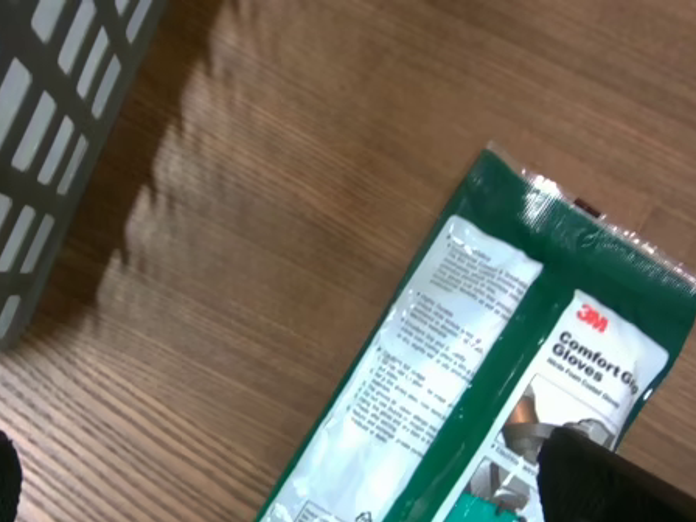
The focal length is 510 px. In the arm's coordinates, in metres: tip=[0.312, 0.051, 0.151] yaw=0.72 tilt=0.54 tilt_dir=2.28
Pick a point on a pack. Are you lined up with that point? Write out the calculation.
Pack: pixel (527, 339)
Going straight down, the gripper lands at: (279, 375)
Offset right in the picture ≈ 0.120 m
Offset up in the picture ≈ 0.020 m
Picture right, in the arm's axes = (cos(yaw), sin(yaw)) = (cos(0.72), sin(0.72)) = (0.752, 0.659)
Picture up, in the arm's axes = (-sin(yaw), cos(yaw)) = (-0.659, 0.752)
Move = offset right * picture right + offset up * picture up = 0.120 * (0.752, 0.659) + 0.020 * (-0.659, 0.752) = (0.077, 0.094) m
Goal = tip + move = (0.312, 0.051) + (0.077, 0.094) = (0.389, 0.145) m
Length of the move = sqrt(0.077^2 + 0.094^2) = 0.122 m
Lined up (within 0.02 m)? 0.122 >= 0.02, so no
